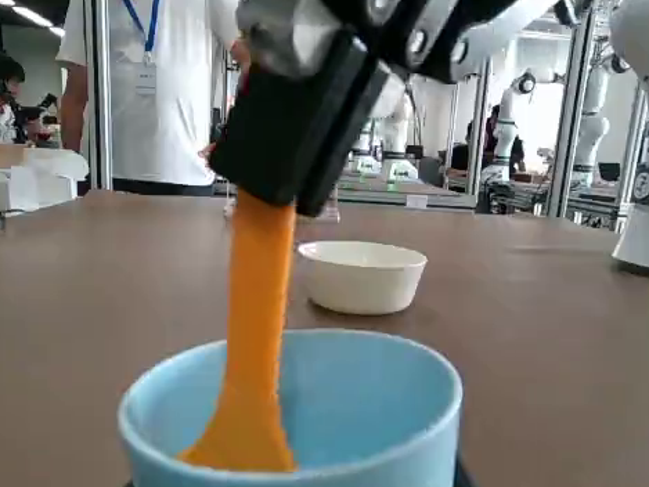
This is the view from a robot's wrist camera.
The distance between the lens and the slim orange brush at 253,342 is 0.114 metres.
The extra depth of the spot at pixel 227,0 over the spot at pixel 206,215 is 0.509 metres.
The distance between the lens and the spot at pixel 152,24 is 1.487 metres.
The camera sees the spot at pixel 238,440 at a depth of 0.118 metres.
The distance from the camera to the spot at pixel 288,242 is 0.114 metres.
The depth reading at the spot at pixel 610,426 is 0.284 metres.
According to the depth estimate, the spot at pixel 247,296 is 0.113 metres from the camera.
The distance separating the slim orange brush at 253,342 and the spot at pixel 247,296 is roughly 0.010 metres.
